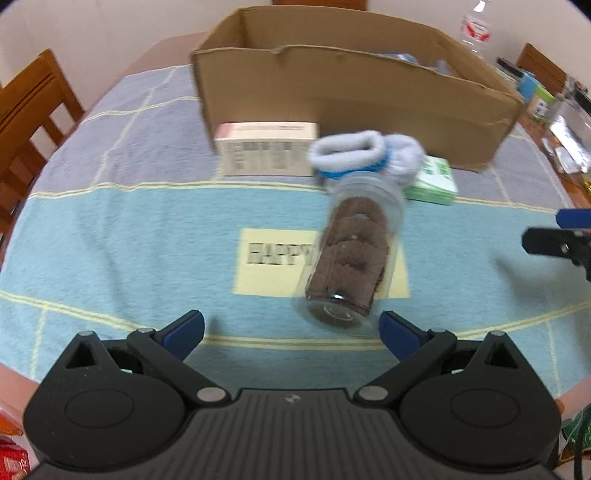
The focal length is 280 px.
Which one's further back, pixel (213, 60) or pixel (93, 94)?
pixel (93, 94)
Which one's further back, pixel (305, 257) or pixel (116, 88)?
pixel (116, 88)
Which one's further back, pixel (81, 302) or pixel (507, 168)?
pixel (507, 168)
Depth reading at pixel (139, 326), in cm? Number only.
15.6
